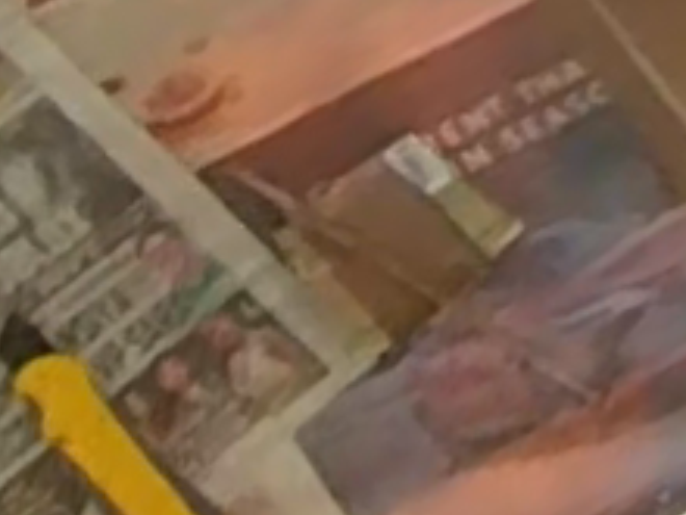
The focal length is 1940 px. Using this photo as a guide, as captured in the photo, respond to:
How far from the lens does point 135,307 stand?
877 mm

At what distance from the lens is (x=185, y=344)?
0.87 meters

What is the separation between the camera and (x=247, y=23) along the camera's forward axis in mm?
949

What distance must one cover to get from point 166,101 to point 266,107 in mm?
48

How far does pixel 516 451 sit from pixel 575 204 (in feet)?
0.41

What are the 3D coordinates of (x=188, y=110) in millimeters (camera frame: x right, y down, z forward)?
(-72, -69, 930)

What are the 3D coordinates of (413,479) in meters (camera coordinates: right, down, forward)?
(0.031, 0.097, 0.850)

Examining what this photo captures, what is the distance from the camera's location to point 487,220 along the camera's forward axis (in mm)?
882

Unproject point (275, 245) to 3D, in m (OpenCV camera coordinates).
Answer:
(-0.030, -0.006, 0.882)

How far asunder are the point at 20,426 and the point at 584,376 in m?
0.25

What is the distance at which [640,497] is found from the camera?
82.6 centimetres

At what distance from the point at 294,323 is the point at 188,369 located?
5.1cm

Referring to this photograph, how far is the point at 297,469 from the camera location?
2.785ft

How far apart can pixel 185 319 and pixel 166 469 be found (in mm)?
70

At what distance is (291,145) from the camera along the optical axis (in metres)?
0.92

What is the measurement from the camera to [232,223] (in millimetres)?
898

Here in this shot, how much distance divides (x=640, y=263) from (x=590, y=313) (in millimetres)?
34

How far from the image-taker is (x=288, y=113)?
0.92 m
